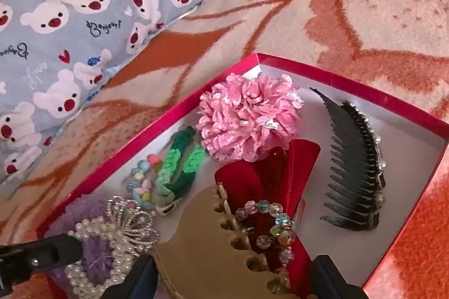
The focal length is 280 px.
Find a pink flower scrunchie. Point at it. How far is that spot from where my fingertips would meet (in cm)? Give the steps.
Where the fingertips would meet: at (234, 264), depth ≈ 12.9 cm
Pink flower scrunchie: at (249, 117), depth ≈ 20.2 cm
Forward = object depth - fingertip depth = 20.2 - 12.9 = 7.3 cm
Right of the fingertips ≈ 1.2 cm
Down from the fingertips ≈ -8.9 cm
Total distance = √(forward² + right² + down²) = √(7.3² + 1.2² + (-8.9)²) = 11.6 cm
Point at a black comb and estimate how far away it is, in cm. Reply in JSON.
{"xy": [357, 171], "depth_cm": 16.7}
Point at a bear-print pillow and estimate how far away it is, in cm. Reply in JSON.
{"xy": [60, 45], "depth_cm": 29.2}
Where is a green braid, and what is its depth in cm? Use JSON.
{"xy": [182, 166], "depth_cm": 22.0}
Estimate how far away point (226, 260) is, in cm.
11.7
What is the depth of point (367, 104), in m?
0.209
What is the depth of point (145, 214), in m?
0.200
